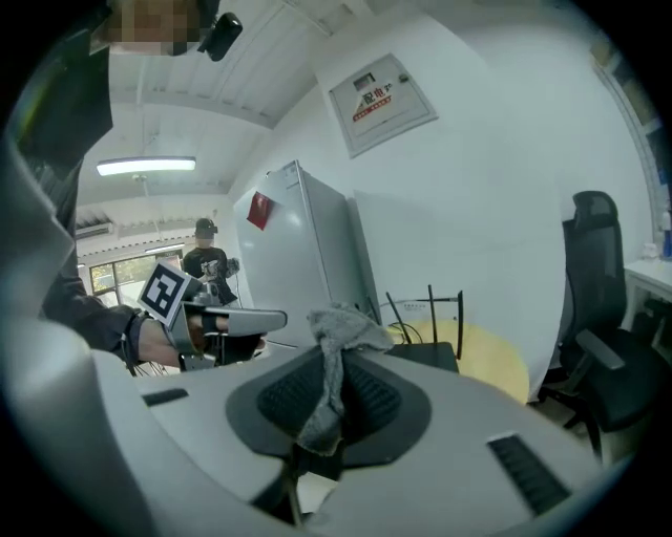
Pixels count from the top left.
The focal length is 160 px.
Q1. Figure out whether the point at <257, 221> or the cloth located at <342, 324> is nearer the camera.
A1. The cloth located at <342, 324>.

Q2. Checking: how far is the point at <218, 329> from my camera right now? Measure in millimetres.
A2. 171 mm.

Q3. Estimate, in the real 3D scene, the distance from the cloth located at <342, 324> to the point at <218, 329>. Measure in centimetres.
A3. 18 cm.

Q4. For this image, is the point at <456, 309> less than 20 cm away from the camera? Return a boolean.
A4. False

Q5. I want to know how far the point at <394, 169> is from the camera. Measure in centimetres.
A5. 66 cm.

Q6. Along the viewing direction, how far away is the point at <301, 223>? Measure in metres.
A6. 0.62 m.

